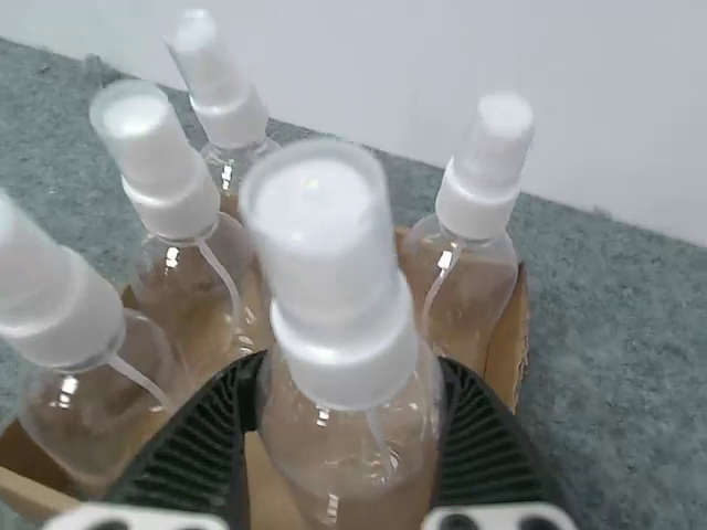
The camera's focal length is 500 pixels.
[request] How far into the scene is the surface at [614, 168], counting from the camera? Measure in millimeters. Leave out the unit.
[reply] 365
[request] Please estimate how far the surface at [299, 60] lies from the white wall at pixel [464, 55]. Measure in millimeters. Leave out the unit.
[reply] 131
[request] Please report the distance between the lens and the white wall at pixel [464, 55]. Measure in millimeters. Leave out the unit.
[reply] 349
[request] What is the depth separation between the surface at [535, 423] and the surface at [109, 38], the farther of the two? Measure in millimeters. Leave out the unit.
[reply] 186
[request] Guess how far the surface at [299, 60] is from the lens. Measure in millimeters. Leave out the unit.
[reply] 396
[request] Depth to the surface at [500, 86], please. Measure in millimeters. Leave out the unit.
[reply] 353
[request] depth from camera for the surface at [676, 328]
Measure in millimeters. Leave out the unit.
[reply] 300
